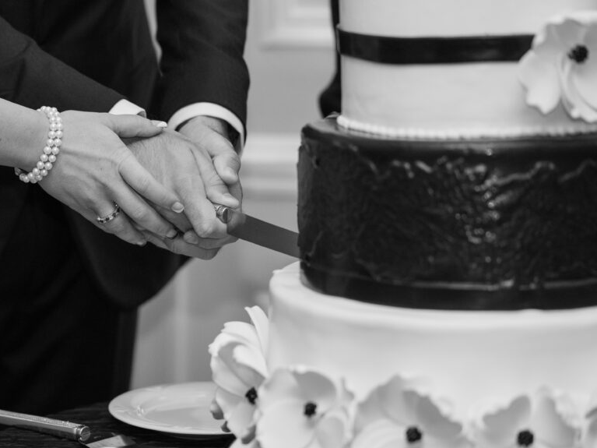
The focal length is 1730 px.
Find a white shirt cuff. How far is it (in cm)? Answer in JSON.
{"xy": [209, 112], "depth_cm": 197.0}
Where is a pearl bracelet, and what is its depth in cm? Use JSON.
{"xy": [47, 148], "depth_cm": 178.1}
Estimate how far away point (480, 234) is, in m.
1.422
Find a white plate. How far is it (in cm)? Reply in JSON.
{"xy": [170, 409], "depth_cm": 177.9}
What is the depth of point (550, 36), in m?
1.401
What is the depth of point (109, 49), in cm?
201.6
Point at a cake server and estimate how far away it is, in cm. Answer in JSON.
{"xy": [85, 435], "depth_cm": 168.1}
